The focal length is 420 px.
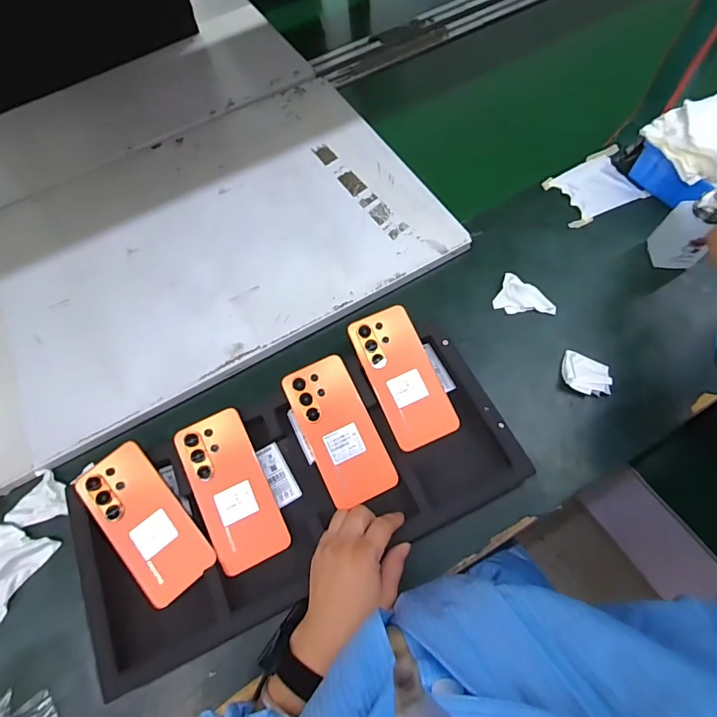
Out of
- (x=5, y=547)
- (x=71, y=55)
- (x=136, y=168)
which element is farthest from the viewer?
(x=71, y=55)

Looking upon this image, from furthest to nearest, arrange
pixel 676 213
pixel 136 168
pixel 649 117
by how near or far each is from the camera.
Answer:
1. pixel 136 168
2. pixel 649 117
3. pixel 676 213

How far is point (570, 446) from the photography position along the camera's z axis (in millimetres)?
498

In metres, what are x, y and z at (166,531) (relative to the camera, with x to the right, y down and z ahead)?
(-0.200, 0.180, 0.440)

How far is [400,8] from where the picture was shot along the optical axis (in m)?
1.62

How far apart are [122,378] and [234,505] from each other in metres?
0.24

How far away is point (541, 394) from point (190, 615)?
0.46 m

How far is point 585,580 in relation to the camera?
958 mm

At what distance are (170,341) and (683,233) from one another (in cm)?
68.0

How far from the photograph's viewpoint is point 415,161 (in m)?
0.90

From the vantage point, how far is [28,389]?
526 mm

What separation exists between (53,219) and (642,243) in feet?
2.81

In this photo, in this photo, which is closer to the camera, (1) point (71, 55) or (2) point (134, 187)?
(2) point (134, 187)

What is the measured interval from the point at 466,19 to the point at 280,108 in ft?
1.52

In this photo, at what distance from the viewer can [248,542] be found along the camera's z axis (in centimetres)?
44.1

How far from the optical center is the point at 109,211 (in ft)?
2.06

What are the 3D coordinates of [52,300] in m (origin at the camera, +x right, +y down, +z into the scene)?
(-0.420, -0.080, 0.580)

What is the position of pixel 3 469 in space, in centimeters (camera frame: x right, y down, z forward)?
(-39.9, 12.5, 47.5)

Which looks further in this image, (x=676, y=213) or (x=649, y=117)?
(x=649, y=117)

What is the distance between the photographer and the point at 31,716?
0.38m

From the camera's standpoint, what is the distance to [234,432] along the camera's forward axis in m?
0.48

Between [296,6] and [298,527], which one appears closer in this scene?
[298,527]

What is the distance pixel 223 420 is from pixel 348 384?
5.90 inches
